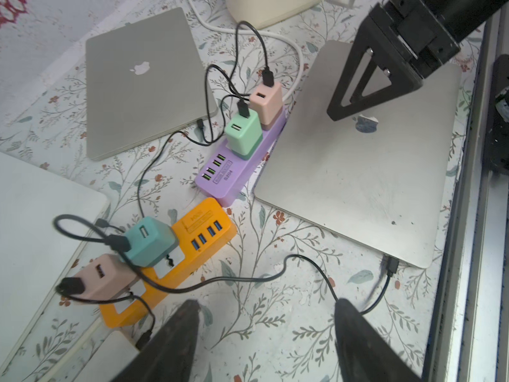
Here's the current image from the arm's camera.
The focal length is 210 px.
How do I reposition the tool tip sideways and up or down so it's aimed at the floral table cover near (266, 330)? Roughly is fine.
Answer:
1 cm to the left, then 14 cm down
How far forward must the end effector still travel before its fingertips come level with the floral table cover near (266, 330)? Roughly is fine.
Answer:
around 8 cm
